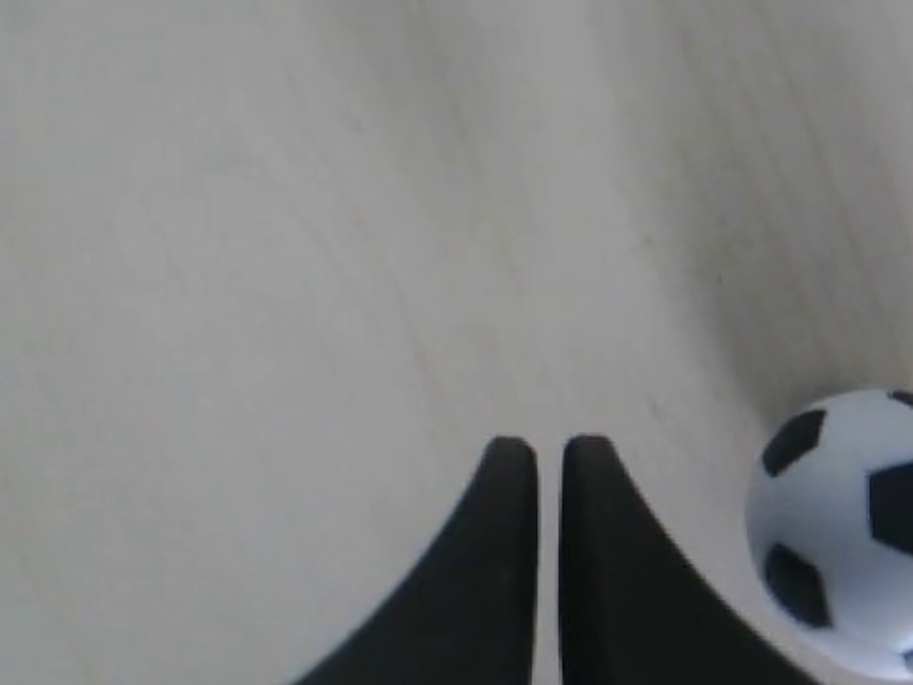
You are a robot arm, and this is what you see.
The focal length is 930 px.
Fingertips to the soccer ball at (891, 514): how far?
About 0.041 meters straight-line.
